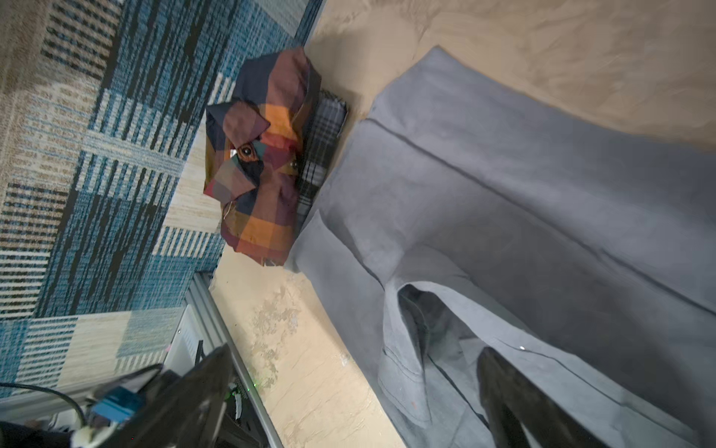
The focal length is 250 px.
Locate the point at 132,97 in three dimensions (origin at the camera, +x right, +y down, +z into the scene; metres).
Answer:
(-0.372, -0.195, 0.423)

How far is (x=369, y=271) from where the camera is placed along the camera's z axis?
32.3cm

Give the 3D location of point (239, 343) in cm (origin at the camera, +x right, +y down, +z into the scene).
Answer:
(-21.7, 21.7, 47.8)

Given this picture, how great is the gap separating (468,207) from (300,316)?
285 millimetres

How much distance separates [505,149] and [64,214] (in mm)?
677

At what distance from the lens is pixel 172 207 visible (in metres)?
0.54

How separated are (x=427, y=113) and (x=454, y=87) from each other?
3.8 centimetres

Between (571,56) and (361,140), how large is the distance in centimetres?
23.1

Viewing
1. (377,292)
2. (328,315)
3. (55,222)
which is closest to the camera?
(377,292)

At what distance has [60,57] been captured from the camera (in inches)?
14.04

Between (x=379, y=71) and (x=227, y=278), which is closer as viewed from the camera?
(x=379, y=71)

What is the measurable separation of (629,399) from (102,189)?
69.3cm

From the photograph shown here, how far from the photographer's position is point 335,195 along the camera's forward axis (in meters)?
0.38

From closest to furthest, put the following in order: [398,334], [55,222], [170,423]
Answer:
1. [170,423]
2. [398,334]
3. [55,222]

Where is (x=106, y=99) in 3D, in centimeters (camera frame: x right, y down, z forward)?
(-39.8, -18.3, 40.4)

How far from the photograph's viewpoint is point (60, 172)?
40.7cm

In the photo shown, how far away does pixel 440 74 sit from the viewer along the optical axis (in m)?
0.31

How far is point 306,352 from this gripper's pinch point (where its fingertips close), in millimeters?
317

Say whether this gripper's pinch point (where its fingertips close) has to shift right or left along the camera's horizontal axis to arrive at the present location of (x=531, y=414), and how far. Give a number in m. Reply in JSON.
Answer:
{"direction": "right", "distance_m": 0.049}

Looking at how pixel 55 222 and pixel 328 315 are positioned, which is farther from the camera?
pixel 55 222

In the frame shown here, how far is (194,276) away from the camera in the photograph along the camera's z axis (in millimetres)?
635

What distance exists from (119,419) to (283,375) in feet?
0.95

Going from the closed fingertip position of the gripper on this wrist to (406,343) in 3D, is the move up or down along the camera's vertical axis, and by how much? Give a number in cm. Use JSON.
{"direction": "down", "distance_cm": 4.2}

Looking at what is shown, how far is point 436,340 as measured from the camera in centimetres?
26.1

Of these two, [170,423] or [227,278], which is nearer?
[170,423]

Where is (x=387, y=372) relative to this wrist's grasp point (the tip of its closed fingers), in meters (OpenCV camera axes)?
(0.033, 0.083, 0.144)

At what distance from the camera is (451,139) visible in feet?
0.95
